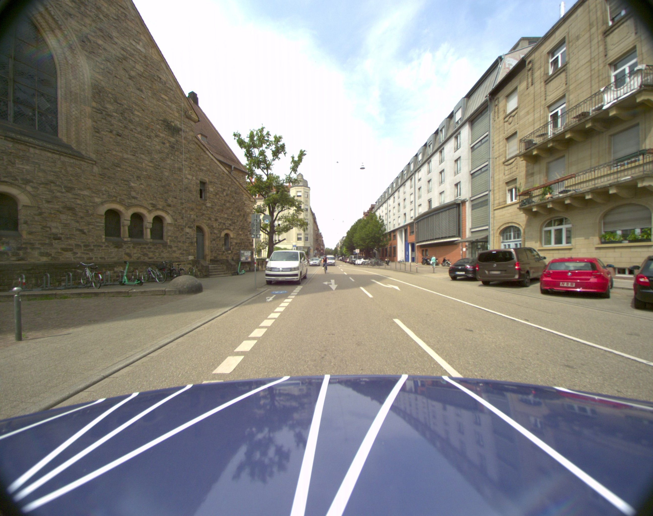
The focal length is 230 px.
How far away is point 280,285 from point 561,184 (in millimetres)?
18311

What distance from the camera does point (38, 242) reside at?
9.27 metres

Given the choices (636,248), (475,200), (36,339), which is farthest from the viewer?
(475,200)

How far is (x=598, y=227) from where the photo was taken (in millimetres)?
12108

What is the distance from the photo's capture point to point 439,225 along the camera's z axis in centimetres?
2850

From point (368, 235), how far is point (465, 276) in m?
37.7

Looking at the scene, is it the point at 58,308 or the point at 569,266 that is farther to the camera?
the point at 569,266

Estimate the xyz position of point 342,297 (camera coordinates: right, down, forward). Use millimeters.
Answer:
(587, 1507, 9289)

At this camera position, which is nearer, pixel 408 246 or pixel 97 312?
pixel 97 312

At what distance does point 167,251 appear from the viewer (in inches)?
539

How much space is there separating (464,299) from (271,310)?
23.9 ft

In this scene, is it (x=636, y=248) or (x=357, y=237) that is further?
(x=357, y=237)

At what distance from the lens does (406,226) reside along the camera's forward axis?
4440 centimetres

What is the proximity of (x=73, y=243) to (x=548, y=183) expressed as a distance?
24963 millimetres

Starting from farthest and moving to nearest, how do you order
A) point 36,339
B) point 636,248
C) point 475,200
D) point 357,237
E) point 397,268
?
1. point 357,237
2. point 397,268
3. point 475,200
4. point 636,248
5. point 36,339

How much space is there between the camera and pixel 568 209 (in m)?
13.6

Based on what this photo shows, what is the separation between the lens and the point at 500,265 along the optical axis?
35.7 ft

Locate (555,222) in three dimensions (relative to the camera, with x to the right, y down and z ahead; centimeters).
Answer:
(1474, -247, 1487)

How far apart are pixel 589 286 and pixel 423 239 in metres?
26.4

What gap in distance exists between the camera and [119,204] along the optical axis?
11.6m

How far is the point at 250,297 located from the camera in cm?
941

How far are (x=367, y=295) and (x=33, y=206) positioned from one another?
45.6 feet

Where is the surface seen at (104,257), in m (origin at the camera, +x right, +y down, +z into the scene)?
(-10.81, -0.14, 11.11)
